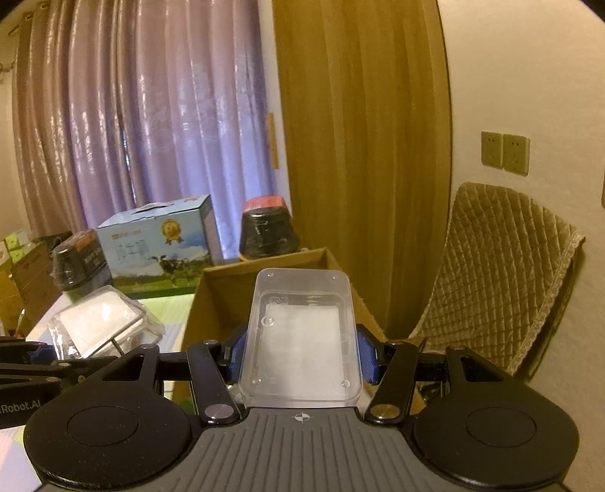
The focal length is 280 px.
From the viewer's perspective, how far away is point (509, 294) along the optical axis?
0.505 m

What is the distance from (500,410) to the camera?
0.048m

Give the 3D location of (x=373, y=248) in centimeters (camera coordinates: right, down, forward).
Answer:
(21.5, -4.3, 83.2)

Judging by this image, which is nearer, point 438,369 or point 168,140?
point 438,369

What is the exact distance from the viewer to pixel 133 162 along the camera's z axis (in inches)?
50.84

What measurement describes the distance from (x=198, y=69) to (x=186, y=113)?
25.7cm

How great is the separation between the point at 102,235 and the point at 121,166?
3.364 ft

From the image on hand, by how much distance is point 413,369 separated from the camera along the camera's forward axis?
7.7cm

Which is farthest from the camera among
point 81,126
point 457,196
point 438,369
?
point 81,126

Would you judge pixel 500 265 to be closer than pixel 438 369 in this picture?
No

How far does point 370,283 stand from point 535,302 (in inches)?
20.86

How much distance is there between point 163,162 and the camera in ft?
4.455

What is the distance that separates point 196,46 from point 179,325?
1.435m

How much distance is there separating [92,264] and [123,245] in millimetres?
144

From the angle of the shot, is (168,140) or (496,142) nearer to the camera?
(496,142)

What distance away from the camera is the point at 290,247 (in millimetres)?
559

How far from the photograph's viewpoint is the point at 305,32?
21.39 inches

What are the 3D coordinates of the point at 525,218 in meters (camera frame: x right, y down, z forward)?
(0.468, -0.091, 0.453)

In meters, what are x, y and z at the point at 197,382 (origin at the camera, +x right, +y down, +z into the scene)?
(-0.029, 0.033, 0.069)

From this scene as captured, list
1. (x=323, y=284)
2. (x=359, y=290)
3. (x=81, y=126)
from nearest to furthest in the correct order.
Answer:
(x=323, y=284) → (x=359, y=290) → (x=81, y=126)

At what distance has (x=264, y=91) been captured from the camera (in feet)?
4.136

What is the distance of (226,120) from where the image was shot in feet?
4.284

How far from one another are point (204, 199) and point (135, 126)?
1.120 metres
